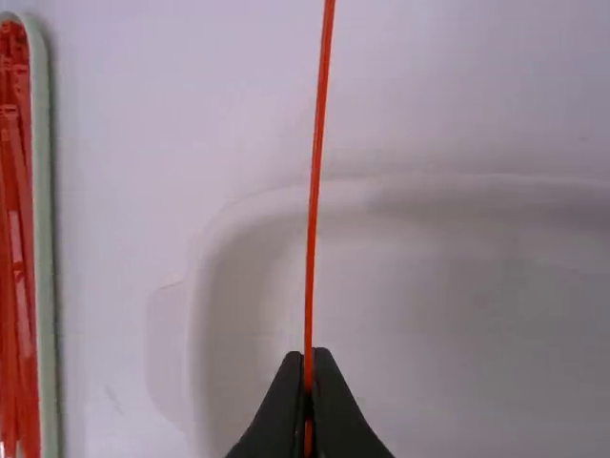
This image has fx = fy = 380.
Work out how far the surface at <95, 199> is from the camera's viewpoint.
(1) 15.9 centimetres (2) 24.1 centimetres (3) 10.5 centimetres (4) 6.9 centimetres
2
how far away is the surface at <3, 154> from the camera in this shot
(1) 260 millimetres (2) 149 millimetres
1
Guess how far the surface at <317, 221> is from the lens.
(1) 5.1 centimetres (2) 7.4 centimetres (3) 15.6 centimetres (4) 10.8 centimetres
3
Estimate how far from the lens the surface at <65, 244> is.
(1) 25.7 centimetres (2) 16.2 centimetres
1
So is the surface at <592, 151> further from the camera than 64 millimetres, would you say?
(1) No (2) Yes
2
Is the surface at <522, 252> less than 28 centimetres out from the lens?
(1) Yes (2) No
1
